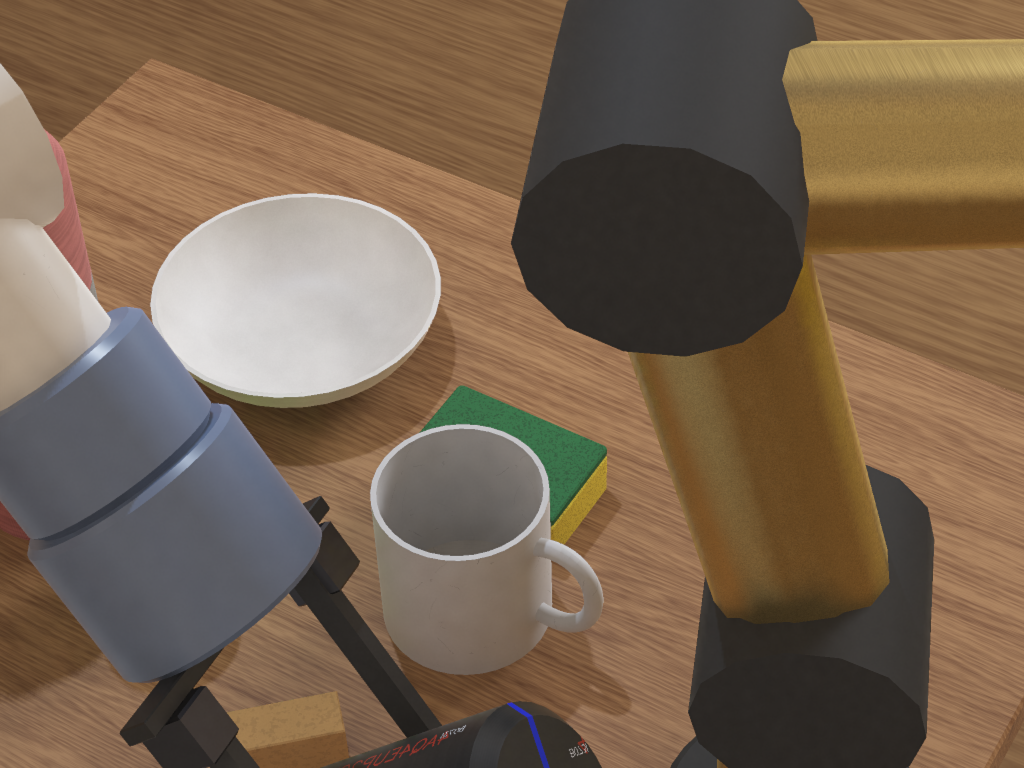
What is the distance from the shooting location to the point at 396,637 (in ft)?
4.00

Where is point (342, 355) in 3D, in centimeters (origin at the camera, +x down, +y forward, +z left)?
(-1.7, 136.8, 10.1)

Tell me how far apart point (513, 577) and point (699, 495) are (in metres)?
0.28

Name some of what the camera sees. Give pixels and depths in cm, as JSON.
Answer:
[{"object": "box", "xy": [294, 732], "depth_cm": 115.2}]

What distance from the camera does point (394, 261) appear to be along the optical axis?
1394 millimetres

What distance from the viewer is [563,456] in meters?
1.27

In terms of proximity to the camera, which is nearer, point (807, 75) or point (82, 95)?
point (807, 75)

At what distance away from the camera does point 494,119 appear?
2.74 meters

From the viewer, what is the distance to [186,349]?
1.35 meters

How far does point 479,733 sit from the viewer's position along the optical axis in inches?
27.89

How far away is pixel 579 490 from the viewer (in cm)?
125.6

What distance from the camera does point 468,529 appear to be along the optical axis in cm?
126.2

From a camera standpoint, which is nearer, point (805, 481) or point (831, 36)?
point (805, 481)

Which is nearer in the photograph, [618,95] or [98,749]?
[618,95]

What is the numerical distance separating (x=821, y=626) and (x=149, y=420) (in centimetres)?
35.8

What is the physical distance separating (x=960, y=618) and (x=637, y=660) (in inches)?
6.87

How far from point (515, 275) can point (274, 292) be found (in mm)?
148

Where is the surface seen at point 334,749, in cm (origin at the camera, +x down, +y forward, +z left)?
(18.4, 116.1, 8.9)
